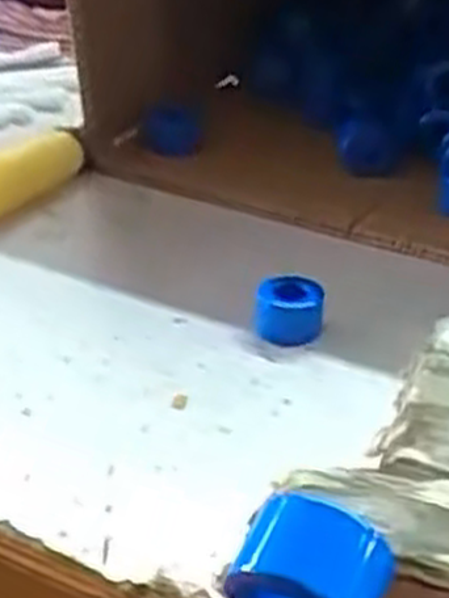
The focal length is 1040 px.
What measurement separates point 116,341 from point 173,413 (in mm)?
55

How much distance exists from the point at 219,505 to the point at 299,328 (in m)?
0.108

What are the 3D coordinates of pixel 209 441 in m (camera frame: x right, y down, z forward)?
(-0.005, 0.050, 0.364)

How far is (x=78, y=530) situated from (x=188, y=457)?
0.051m

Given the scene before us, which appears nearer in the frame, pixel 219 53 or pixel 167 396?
pixel 167 396

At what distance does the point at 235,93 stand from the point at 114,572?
1.462ft

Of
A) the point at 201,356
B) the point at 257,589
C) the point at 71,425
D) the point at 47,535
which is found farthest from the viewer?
the point at 201,356

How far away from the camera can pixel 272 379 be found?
0.396 metres

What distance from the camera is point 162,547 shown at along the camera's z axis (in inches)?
12.18

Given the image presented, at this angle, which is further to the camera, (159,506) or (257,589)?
(159,506)

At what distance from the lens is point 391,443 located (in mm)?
240

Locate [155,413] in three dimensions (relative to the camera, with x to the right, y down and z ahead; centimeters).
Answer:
(-2.5, 4.2, 37.5)

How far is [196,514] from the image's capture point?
1.062ft

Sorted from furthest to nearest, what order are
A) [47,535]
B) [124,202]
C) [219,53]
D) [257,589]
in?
[219,53] > [124,202] > [47,535] > [257,589]

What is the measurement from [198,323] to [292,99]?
0.843 feet

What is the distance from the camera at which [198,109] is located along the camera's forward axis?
735 mm

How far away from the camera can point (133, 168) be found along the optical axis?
576 mm

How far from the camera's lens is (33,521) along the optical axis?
0.324 metres

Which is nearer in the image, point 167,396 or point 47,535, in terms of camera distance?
point 47,535

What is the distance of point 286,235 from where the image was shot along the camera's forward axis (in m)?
0.523

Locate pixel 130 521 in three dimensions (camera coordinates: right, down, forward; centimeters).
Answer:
(-3.0, 7.0, 32.2)

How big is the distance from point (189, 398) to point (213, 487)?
0.051m

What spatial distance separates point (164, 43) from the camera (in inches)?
28.53
